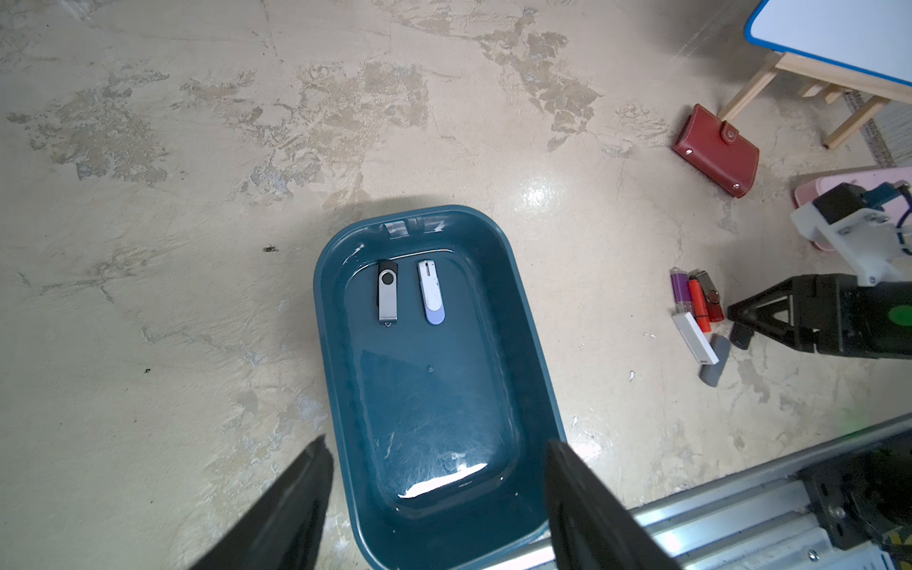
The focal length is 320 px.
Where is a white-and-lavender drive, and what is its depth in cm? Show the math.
Position in the image: (431, 292)
Endpoints: (425, 260), (437, 324)
Size in the image = sqrt((437 - 425)^2 + (324 - 260)^2) = 65 px
Actual size: about 6.0 cm
Depth = focal length * actual size / size in the image = 320 * 6.0 / 65 = 29.5 cm
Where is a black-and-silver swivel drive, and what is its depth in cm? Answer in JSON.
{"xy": [387, 296], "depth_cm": 29.7}
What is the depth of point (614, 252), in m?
0.364
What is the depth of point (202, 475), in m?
0.252
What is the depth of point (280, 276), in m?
0.296
